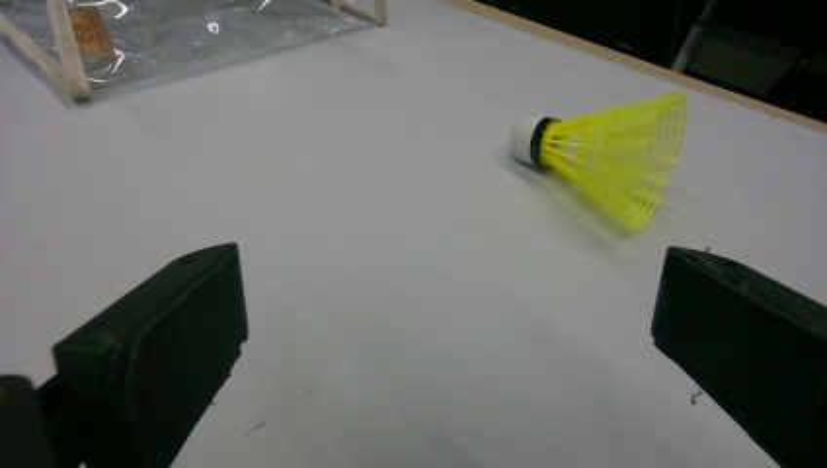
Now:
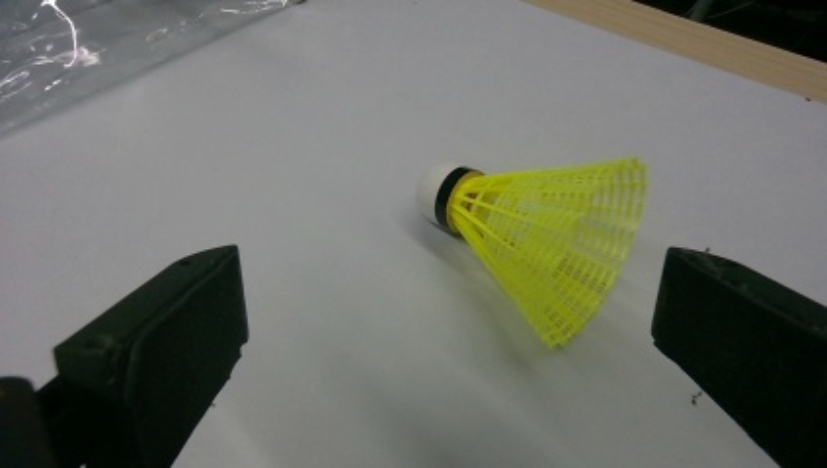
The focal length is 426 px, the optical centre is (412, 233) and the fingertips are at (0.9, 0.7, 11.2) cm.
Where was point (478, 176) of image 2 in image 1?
[558, 123]
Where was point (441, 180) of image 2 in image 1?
[533, 128]
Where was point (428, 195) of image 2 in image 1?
[523, 139]
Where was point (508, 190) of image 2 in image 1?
[584, 130]
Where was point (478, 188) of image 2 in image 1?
[562, 131]
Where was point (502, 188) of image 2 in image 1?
[579, 129]
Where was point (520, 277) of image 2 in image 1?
[601, 185]
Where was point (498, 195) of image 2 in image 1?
[577, 135]
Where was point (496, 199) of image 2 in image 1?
[576, 138]
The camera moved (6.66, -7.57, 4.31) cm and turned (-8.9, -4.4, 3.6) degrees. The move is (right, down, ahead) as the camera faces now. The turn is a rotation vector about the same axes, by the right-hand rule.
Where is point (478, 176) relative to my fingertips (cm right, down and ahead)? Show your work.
In image 1: (558, 123)
Lens distortion: small
With the camera's turn undone = (558, 123) rotated by (8.9, 4.4, -3.6) degrees = (595, 33)
Parallax in y = 33 − 176 = -143 px
Pixels from centre = 33 − 233 = -200 px
Depth = (focal length × move down − pixels from centre × move ahead) / parallax = (426 × (-7.57) − (-200) × 4.31) / (-143) = (-3224.82 − (-862)) / (-143) = -2362.82 / (-143) = 16.5 cm
Right of the camera = (x − centre x) × depth / focal length = (478 − 412) × 16.5 / 426 = 2.6 cm
Down from the camera = (y − centre y) × depth / focal length = (176 − 233) × 16.5 / 426 = -2.2 cm
From the fingertips = (right, down, depth) − fingertips = (2.6, -2.2, 16.5) − (0.9, 0.7, 11.2) = (1.7, -2.9, 5.3) cm
If I closed now, would that point be between the fingertips? no
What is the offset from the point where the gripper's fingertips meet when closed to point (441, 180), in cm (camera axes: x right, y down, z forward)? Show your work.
In image 1: (533, 128)
Lens distortion: small
With the camera's turn undone = (533, 128) rotated by (8.9, 4.4, -3.6) degrees = (567, 41)
Parallax in y = 41 − 180 = -139 px
Pixels from centre = 41 − 233 = -192 px
Depth = (focal length × move down − pixels from centre × move ahead) / parallax = (426 × (-7.57) − (-192) × 4.31) / (-139) = (-3224.82 − (-827.52)) / (-139) = -2397.3 / (-139) = 17.2 cm
Right of the camera = (x − centre x) × depth / focal length = (441 − 412) × 17.2 / 426 = 1.2 cm
Down from the camera = (y − centre y) × depth / focal length = (180 − 233) × 17.2 / 426 = -2.1 cm
From the fingertips = (right, down, depth) − fingertips = (1.2, -2.1, 17.2) − (0.9, 0.7, 11.2) = (0.3, -2.8, 6.0) cm
If I closed now, would that point be between the fingertips? no
